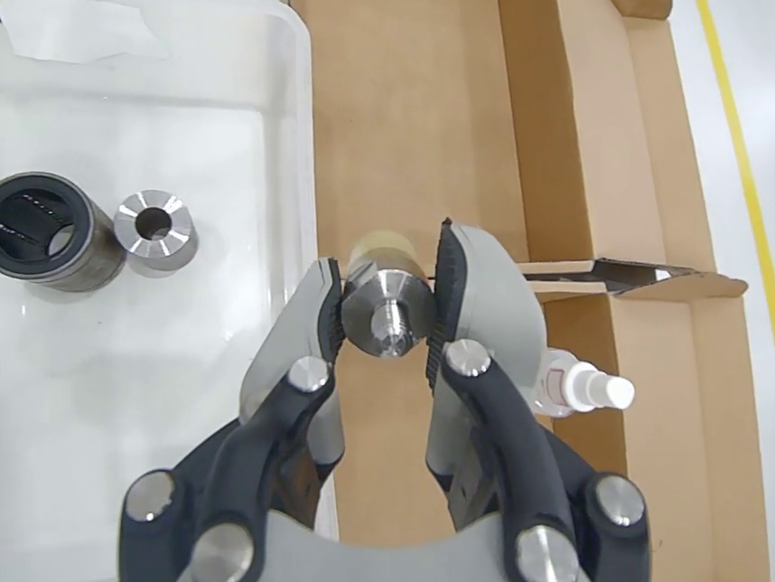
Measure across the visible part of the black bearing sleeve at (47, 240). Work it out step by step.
True size: about 5.1 cm
Edges: (38, 282), (62, 178)
Apparent size = sqrt((62 - 38)^2 + (282 - 178)^2) = 107 px
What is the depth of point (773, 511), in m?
1.371
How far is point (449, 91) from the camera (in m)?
0.369
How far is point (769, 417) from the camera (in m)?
1.424
